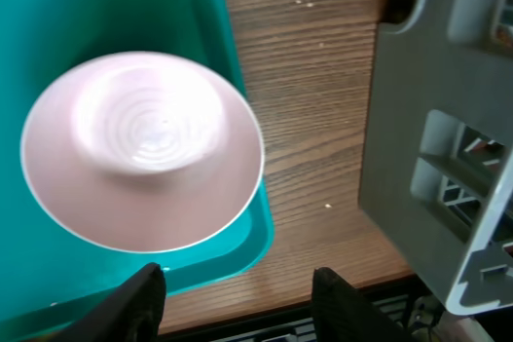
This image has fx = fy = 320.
Distance between end-effector fingertips and the pale pink bowl @ 142,148? Give it in inches. Digits only.
Answer:
5.2
